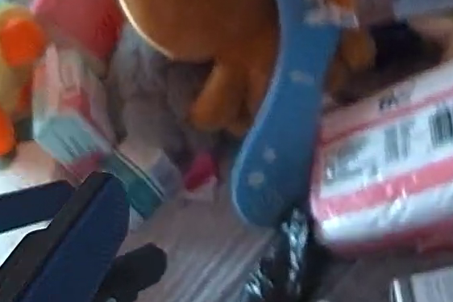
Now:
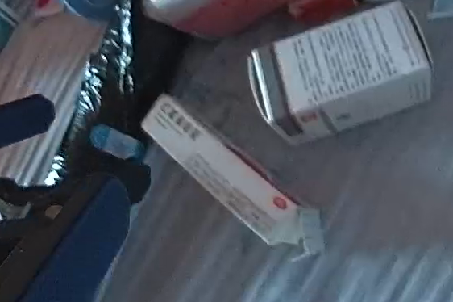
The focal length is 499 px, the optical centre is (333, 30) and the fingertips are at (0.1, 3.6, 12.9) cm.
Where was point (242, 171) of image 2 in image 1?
out of view
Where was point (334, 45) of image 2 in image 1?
out of view
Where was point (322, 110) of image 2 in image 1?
out of view
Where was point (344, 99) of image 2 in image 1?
out of view
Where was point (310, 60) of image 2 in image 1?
[436, 292]
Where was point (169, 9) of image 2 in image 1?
[336, 242]
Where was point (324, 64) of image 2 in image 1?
[445, 296]
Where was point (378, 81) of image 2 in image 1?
out of view
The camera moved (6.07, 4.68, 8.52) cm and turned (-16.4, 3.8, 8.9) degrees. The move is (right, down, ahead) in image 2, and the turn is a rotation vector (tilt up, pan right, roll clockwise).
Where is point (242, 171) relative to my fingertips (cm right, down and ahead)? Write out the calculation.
In image 1: out of view, so can't triangulate
Depth by eye ~ 16.8 cm
Right of the camera ~ -3.2 cm
Down from the camera ~ 4.9 cm
Offset = (right, down, depth) - fingertips = (-3.2, 4.9, 16.8) - (0.1, 3.6, 12.9) = (-3.3, 1.3, 3.9) cm
Between the fingers? no
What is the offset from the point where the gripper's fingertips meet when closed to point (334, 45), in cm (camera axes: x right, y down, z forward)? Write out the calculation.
In image 1: out of view, so can't triangulate
Depth by eye ~ 18.0 cm
Right of the camera = (x - centre x) * depth / focal length = (334 - 333) * 18.0 / 499 = 0.0 cm
Down from the camera = (y - centre y) * depth / focal length = (45 - 30) * 18.0 / 499 = 0.5 cm
Offset = (right, down, depth) - fingertips = (0.0, 0.5, 18.0) - (0.1, 3.6, 12.9) = (-0.1, -3.1, 5.1) cm
Between the fingers? no
